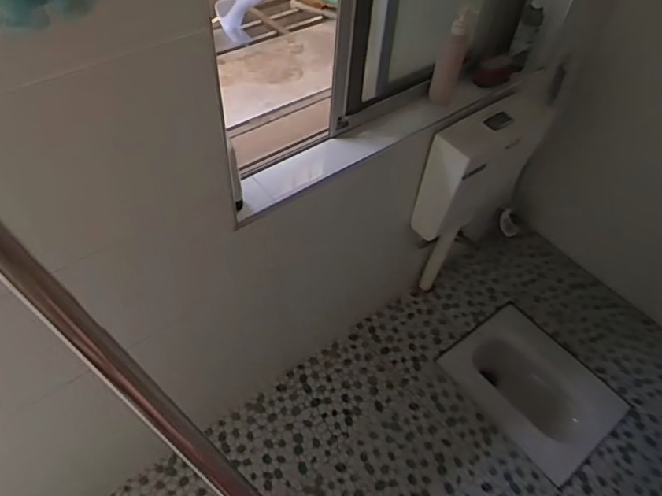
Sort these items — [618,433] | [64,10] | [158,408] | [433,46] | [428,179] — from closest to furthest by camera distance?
[158,408]
[64,10]
[433,46]
[428,179]
[618,433]

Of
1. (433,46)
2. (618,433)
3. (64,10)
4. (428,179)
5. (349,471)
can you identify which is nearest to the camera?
(64,10)

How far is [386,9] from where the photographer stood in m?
1.094

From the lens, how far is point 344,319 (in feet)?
5.903

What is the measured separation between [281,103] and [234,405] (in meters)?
0.938

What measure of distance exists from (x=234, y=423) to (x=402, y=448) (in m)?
0.522

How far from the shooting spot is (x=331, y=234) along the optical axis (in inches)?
70.02

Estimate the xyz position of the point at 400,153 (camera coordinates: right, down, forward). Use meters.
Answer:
(0.194, -0.266, 1.413)

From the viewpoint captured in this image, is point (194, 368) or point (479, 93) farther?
point (194, 368)

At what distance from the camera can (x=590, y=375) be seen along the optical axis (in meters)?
1.820

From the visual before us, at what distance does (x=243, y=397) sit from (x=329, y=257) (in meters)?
0.551

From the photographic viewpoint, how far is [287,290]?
1.751 metres

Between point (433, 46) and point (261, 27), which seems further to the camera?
point (261, 27)

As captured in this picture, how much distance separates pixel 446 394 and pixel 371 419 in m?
0.271

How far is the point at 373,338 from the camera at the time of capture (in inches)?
70.68

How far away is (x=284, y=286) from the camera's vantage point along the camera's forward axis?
1.749m

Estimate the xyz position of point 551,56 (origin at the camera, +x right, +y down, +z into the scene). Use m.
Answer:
(0.633, -0.551, 1.445)

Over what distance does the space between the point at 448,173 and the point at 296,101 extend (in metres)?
0.440

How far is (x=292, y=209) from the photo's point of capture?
1739mm

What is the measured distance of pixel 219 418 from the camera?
62.56 inches

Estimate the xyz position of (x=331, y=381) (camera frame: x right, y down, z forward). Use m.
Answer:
(0.002, 0.444, 1.686)

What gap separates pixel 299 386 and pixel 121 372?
1.433 meters

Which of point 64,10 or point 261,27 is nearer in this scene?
point 64,10
